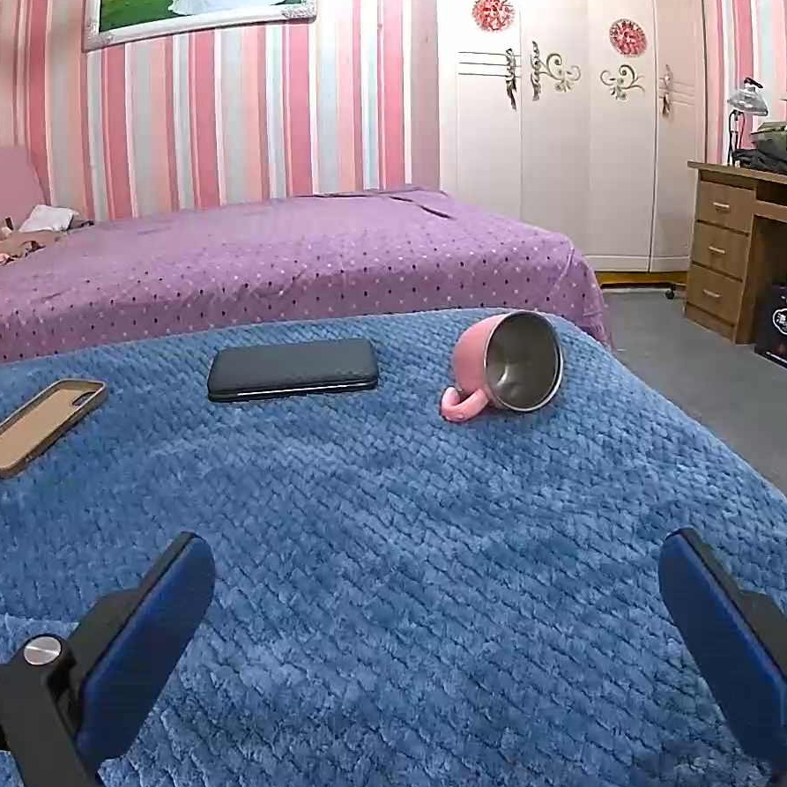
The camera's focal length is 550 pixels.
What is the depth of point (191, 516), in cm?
30.8
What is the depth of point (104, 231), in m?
1.928
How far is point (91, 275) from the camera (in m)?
1.105
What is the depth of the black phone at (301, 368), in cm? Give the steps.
True size ≈ 15.3 cm
Edges: (208, 376), (377, 363)
Apparent size = √((377 - 208)² + (376 - 363)²) = 169 px
Depth = focal length × true size / apparent size = 550 × 15.3 / 169 = 49.8 cm
